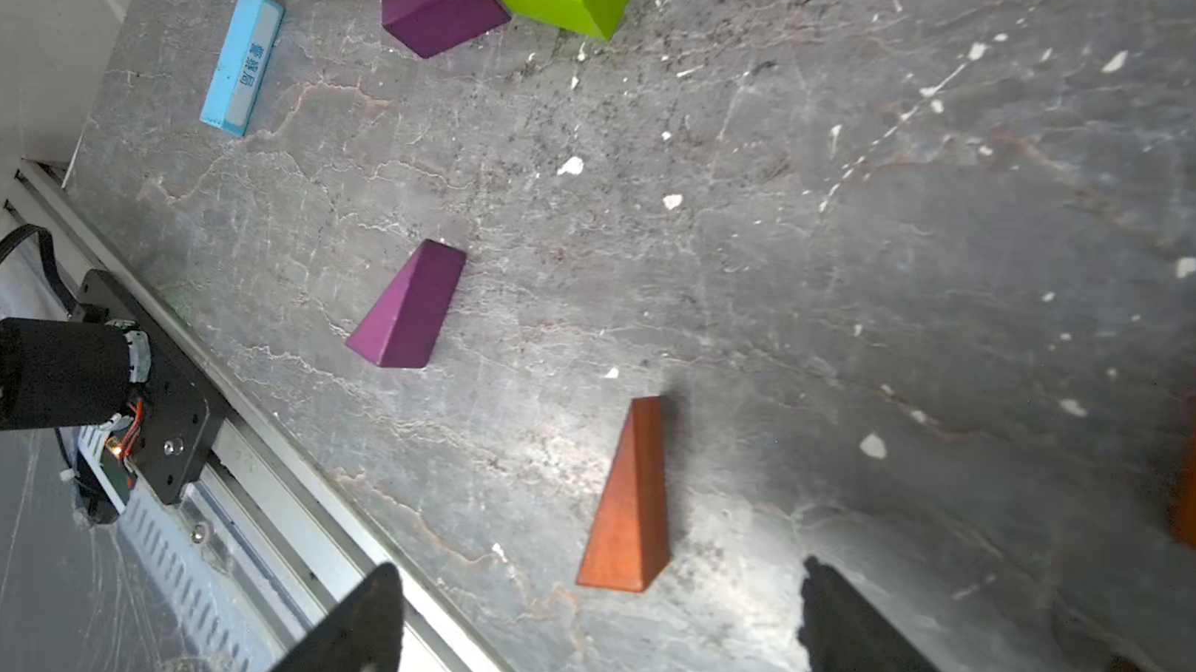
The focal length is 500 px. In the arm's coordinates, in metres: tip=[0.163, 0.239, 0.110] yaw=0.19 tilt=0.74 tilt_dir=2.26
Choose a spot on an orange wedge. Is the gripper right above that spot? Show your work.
Orange wedge: pixel (631, 496)
Where the gripper would land: (719, 493)
Offset right in the image ≈ -0.024 m
Offset up in the image ≈ 0.003 m
Image right, in the arm's axes = (cos(yaw), sin(yaw)) = (cos(0.19), sin(0.19)) = (0.982, 0.189)
Image up, in the arm's axes = (-sin(yaw), cos(yaw)) = (-0.189, 0.982)
Move = offset right × image right + offset up × image up = -0.024 × (0.982, 0.189) + 0.003 × (-0.189, 0.982) = (-0.024, -0.002) m
Target = tip + move = (0.163, 0.239) + (-0.024, -0.002) = (0.139, 0.237) m
Length of the move = √((-0.024)² + (-0.002)²) = 0.024 m
Lined up (within 0.02 m)? 0.024 ≥ 0.02, so no
